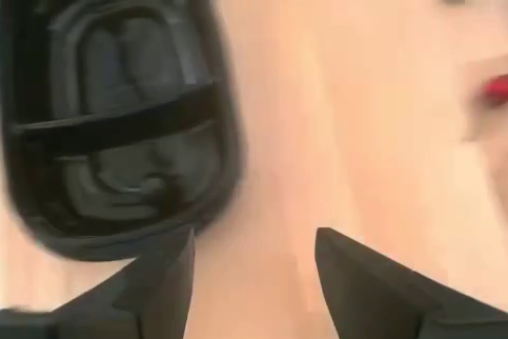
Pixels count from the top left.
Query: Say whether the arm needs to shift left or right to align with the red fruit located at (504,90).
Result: My answer: right.
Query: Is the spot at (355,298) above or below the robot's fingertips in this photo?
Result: In the photo, the spot at (355,298) is below the robot's fingertips.
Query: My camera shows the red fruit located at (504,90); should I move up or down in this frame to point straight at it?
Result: Up in the wrist-cam view.
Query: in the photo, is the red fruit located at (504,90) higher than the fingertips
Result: Yes.
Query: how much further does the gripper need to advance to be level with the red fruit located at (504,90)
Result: 14.2cm along the approach axis.
